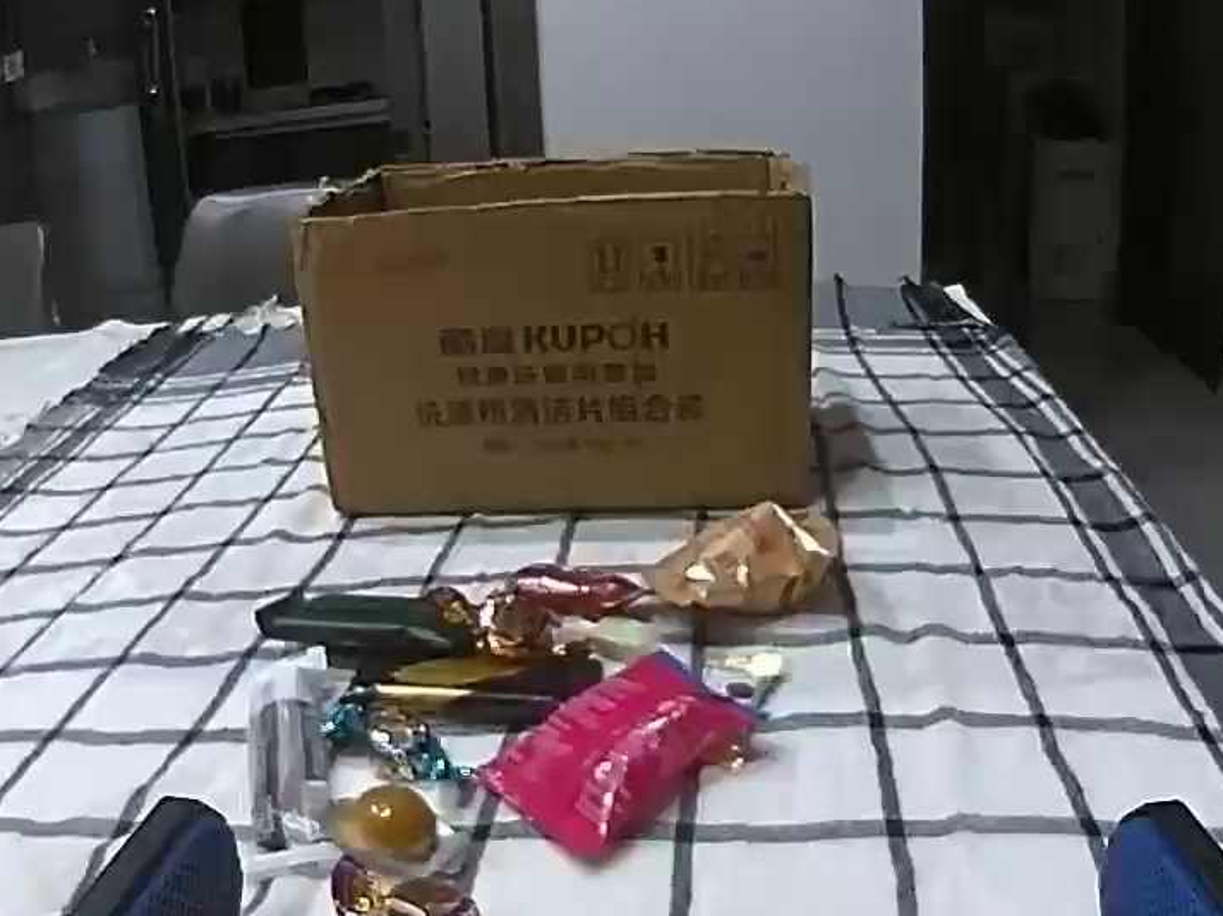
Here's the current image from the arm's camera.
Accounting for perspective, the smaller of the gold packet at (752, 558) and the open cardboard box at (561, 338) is the gold packet.
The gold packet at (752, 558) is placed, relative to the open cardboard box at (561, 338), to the right in this shot.
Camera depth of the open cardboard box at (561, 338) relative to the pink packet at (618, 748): farther.
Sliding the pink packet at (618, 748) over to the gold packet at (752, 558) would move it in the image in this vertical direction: up.
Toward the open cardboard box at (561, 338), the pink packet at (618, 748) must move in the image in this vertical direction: up.
